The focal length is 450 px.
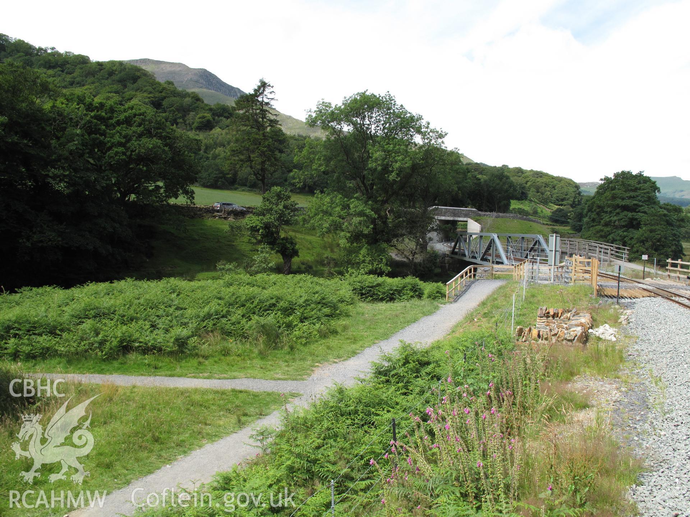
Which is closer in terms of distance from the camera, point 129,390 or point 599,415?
point 599,415

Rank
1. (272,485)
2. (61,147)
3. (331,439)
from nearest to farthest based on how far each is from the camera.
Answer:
(272,485)
(331,439)
(61,147)

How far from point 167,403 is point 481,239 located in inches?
1532

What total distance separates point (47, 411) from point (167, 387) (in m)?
2.44

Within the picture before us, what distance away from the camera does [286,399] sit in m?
8.77

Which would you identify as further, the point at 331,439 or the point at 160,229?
the point at 160,229

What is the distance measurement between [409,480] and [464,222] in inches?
2755

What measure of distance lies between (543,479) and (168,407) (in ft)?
23.6

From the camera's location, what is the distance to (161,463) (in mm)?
7434

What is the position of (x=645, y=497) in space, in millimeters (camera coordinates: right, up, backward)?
(3633, -2887, -5375)

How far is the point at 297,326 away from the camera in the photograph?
16.0m

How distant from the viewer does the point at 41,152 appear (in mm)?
27141

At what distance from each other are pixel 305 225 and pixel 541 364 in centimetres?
2887

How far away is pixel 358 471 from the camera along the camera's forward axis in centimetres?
631

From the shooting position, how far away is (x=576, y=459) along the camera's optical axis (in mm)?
5750

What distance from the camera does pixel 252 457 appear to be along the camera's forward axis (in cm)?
734

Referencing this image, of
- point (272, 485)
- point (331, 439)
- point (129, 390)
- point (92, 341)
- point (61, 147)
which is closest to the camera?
point (272, 485)

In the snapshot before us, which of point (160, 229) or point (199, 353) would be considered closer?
point (199, 353)

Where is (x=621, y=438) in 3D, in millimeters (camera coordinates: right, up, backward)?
(4228, -2761, -6809)

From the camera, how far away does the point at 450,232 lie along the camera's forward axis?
5778 centimetres

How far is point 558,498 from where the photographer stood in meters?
5.23

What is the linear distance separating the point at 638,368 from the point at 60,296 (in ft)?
64.5

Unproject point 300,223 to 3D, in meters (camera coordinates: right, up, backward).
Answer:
(-3.71, 2.90, -36.91)
